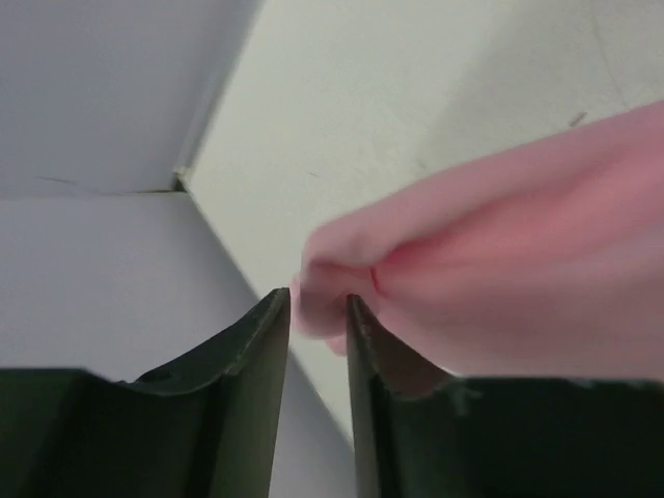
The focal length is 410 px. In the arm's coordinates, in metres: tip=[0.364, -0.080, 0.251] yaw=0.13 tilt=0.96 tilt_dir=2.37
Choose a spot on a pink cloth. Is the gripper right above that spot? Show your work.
Pink cloth: at (515, 264)
Going straight down, the gripper lands at: (465, 255)
Offset right in the picture ≈ 0.022 m
Offset up in the picture ≈ -0.006 m
Picture right, in the arm's axes = (cos(yaw), sin(yaw)) = (cos(0.13), sin(0.13)) = (0.992, 0.130)
Picture up, in the arm's axes = (-sin(yaw), cos(yaw)) = (-0.130, 0.992)
Move = offset right * picture right + offset up * picture up = 0.022 * (0.992, 0.130) + (-0.006) * (-0.130, 0.992) = (0.023, -0.003) m
New position = tip + move = (0.364, -0.080) + (0.023, -0.003) = (0.387, -0.083) m
Length of the move = sqrt(0.023^2 + (-0.003)^2) = 0.023 m
Lined up (within 0.02 m)? 0.023 >= 0.02, so no
